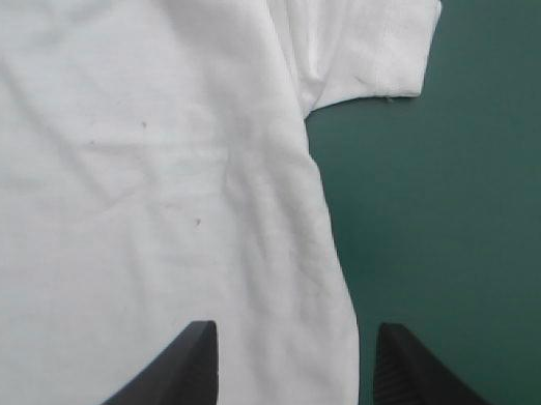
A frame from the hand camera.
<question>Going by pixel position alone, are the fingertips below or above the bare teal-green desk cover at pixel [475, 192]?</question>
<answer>Below.</answer>
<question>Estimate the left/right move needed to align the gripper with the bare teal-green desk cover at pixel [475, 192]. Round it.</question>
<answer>9 centimetres to the right.</answer>
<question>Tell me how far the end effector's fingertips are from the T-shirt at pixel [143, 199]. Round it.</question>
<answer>16 centimetres.</answer>
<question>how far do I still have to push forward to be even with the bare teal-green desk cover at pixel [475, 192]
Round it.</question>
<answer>14 centimetres.</answer>
